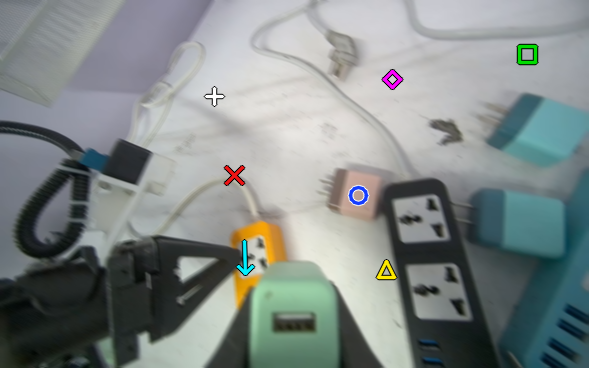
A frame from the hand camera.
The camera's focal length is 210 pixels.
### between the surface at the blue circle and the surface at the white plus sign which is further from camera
the surface at the white plus sign

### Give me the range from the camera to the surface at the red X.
approx. 29.7 cm

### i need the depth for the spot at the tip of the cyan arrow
approx. 21.1 cm

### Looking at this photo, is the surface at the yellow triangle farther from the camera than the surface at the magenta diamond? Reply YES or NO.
NO

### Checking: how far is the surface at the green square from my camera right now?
approx. 20.3 cm

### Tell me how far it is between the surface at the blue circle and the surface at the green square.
approx. 21.2 cm

